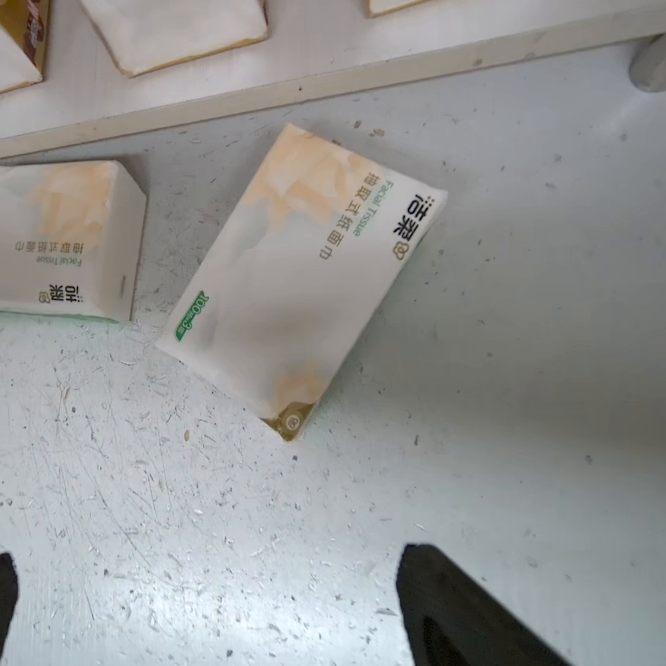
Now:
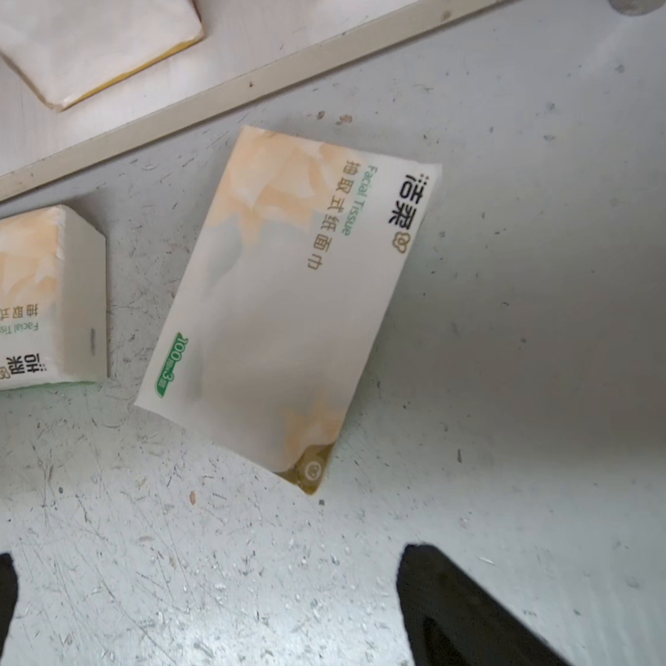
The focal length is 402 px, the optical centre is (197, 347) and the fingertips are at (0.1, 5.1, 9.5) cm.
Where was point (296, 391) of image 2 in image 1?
[291, 356]
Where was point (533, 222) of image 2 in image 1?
[520, 256]
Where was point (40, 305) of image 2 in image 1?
[86, 245]
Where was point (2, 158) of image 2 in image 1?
[71, 108]
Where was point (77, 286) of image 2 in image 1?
[118, 235]
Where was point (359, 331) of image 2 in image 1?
[351, 320]
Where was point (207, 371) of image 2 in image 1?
[219, 328]
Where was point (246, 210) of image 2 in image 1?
[277, 197]
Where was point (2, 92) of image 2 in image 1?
[78, 48]
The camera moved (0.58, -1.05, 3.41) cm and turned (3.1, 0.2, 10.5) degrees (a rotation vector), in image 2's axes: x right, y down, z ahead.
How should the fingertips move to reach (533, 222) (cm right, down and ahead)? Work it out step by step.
Same point in image 1: (520, 256)
Lens distortion: small
Without the rotation = (520, 256) rotated by (-3.1, -0.2, -10.5) degrees = (493, 223)
Parallax in x = 493 - 533 = -40 px
Pixels from centre = 493 - 197 = 296 px
Depth = (focal length * move right - pixels from centre * move ahead) / parallax = (402 * 0.58 - 296 * 3.41) / (-40) = (233.16 - 1009.36) / (-40) = -776.2 / (-40) = 19.4 cm
Right of the camera ~ 16.3 cm
Down from the camera ~ -5.6 cm
From the fingertips = (right, down, depth) - fingertips = (16.3, -5.6, 19.4) - (0.1, 5.1, 9.5) = (16.2, -10.7, 9.9) cm
Between the fingers? no
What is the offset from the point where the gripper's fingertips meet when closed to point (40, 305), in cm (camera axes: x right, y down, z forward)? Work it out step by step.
Same point in image 1: (86, 245)
Lens distortion: small
Without the rotation = (86, 245) rotated by (-3.1, -0.2, -10.5) degrees = (71, 289)
Parallax in x = 71 - 40 = 31 px
Pixels from centre = 71 - 197 = -126 px
Depth = (focal length * move right - pixels from centre * move ahead) / parallax = (402 * 0.58 - (-126) * 3.41) / 31 = (233.16 - (-429.66)) / 31 = 662.82 / 31 = 21.4 cm
Right of the camera = (x - centre x) * depth / focal length = (40 - 197) * 21.4 / 402 = -8.4 cm
Down from the camera = (y - centre y) * depth / focal length = (305 - 347) * 21.4 / 402 = -2.2 cm
From the fingertips = (right, down, depth) - fingertips = (-8.4, -2.2, 21.4) - (0.1, 5.1, 9.5) = (-8.5, -7.3, 11.9) cm
Between the fingers? no
